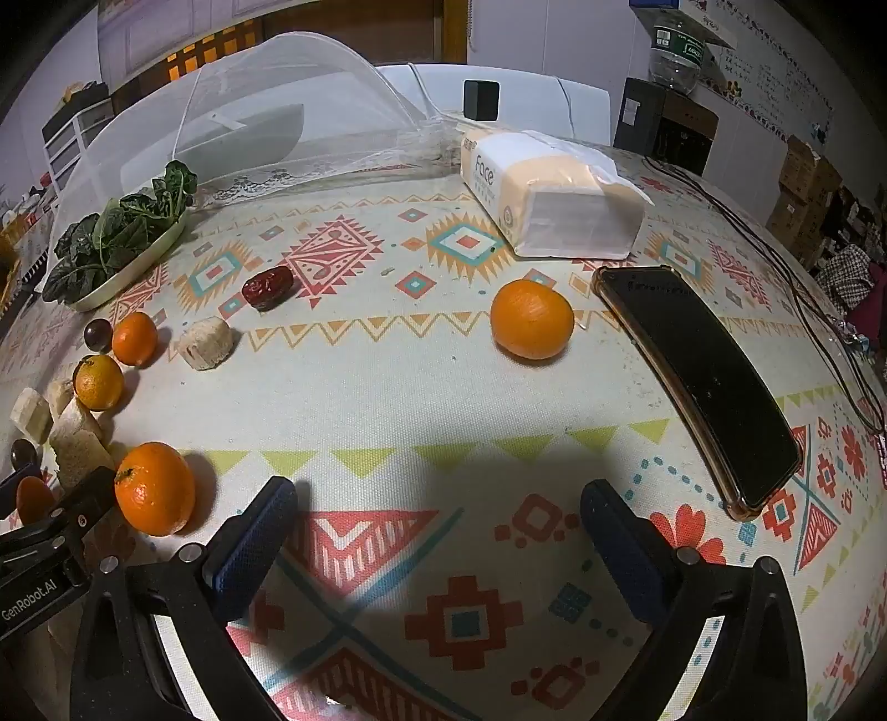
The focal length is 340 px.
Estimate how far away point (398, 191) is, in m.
0.264
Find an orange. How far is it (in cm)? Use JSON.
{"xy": [531, 319], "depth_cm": 12.4}
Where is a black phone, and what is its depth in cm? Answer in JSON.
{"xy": [682, 316], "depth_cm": 15.4}
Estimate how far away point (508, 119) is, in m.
0.598
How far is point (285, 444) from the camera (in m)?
0.124
